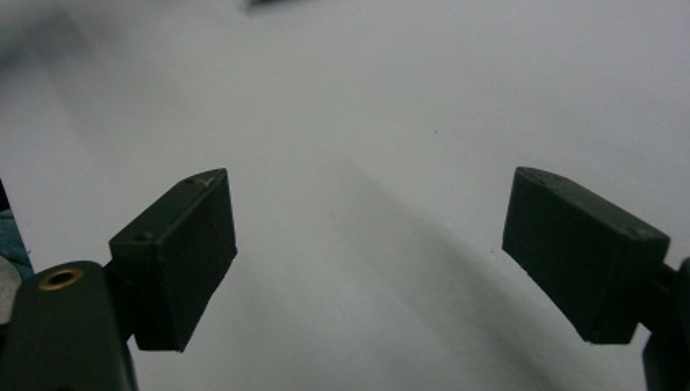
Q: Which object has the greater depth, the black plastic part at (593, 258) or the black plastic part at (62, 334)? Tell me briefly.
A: I'd go with the black plastic part at (593, 258).
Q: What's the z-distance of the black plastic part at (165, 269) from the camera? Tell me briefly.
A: Maybe 7.5 centimeters.
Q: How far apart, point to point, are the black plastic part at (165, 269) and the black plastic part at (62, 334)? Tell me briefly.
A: That's roughly 2.0 centimeters.
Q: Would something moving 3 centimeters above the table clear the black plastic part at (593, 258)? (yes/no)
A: no
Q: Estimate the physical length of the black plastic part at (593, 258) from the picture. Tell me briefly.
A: around 4.0 centimeters
